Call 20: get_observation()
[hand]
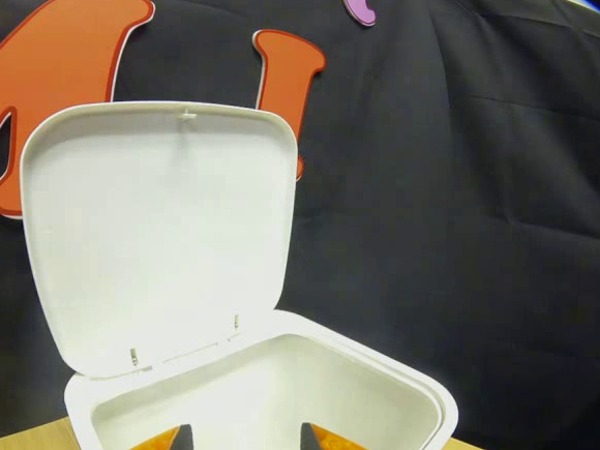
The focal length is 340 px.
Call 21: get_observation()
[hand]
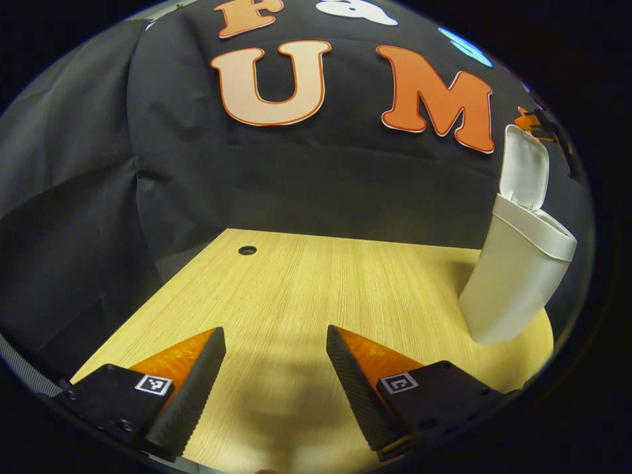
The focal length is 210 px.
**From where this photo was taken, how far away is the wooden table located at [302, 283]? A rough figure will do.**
415 millimeters.

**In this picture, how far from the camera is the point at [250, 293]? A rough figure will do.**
373 millimeters.

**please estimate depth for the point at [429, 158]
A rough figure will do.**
437 millimeters.

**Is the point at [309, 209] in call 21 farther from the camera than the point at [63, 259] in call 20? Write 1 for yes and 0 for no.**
1

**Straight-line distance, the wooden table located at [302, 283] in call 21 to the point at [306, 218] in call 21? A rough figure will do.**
221 millimeters.

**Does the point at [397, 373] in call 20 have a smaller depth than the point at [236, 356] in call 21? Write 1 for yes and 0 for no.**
1

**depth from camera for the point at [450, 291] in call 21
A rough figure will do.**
412 millimeters.

